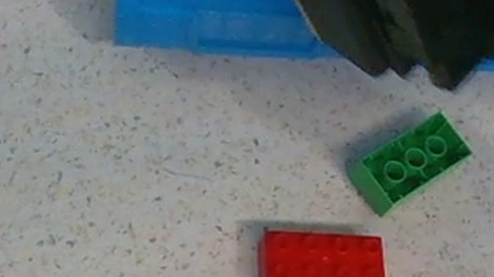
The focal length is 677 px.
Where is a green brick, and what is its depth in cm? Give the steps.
Location: (409, 159)
Opposite edges: (392, 138), (423, 184)
Span in the image = sqrt((423 - 392)^2 + (184 - 138)^2) = 55 px
Physical span ≈ 3.1 cm
Distance from the camera = focal length * physical span / span in the image = 677 * 3.1 / 55 = 38.2 cm
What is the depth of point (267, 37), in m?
0.369
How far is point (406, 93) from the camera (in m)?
0.418
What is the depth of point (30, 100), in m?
0.367
